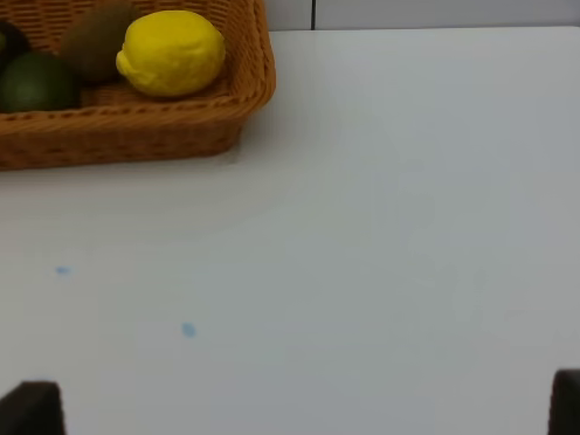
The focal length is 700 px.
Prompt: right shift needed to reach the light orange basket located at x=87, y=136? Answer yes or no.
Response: No

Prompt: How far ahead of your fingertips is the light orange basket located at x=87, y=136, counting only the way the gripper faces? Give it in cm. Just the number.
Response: 39.3

